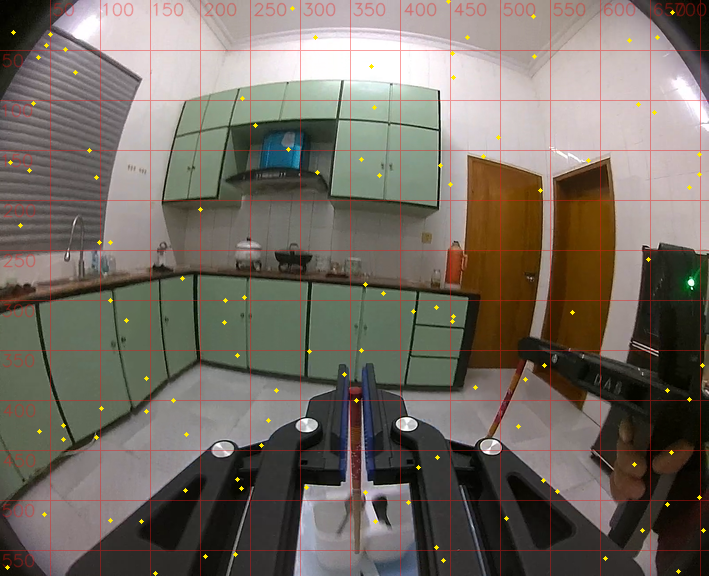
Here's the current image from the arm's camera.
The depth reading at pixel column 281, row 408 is 5 feet.
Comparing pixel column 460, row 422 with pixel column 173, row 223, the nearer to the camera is pixel column 460, row 422.
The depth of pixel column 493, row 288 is 8 feet.
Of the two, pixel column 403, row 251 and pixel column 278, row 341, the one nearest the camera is pixel column 278, row 341.
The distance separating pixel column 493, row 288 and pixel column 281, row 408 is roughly 7 feet.
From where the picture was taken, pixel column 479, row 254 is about 8 feet away.
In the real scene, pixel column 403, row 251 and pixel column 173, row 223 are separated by 7 feet, point to point.
